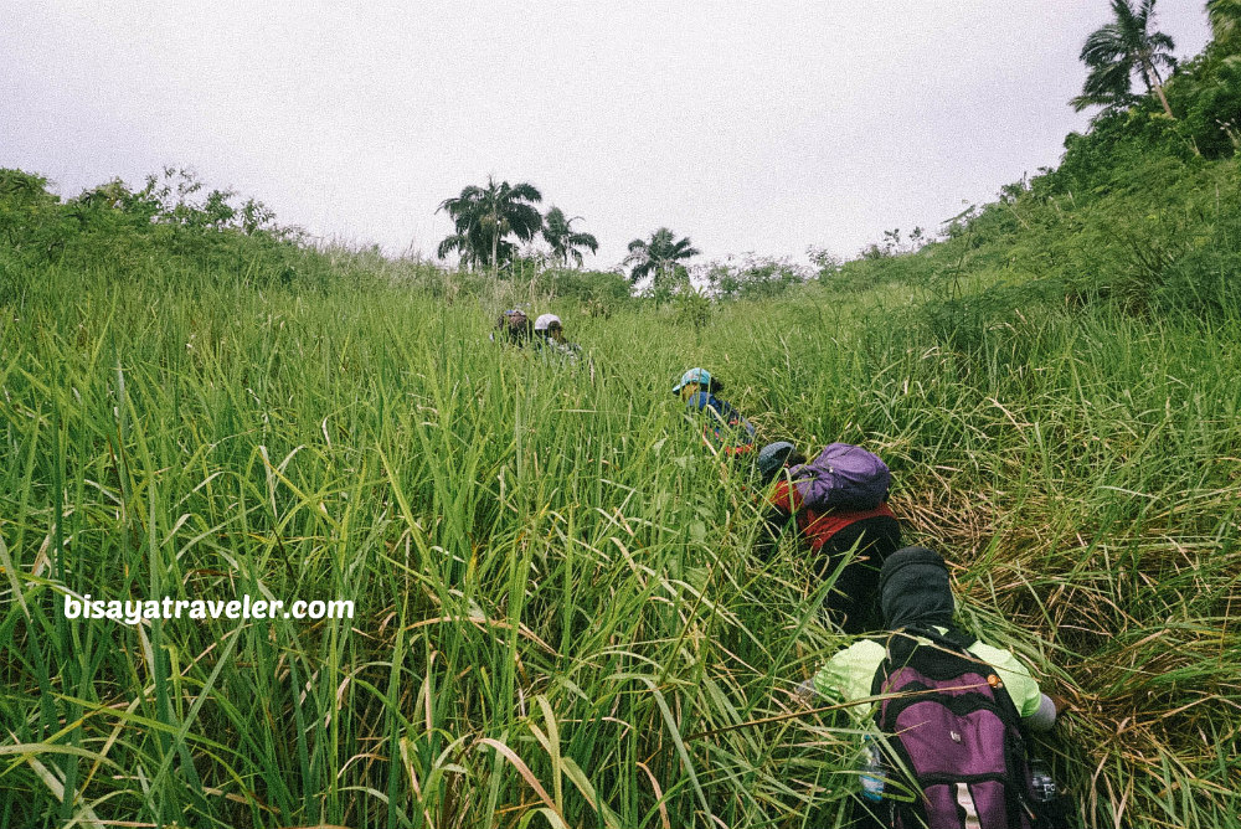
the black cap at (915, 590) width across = 19 centimetres
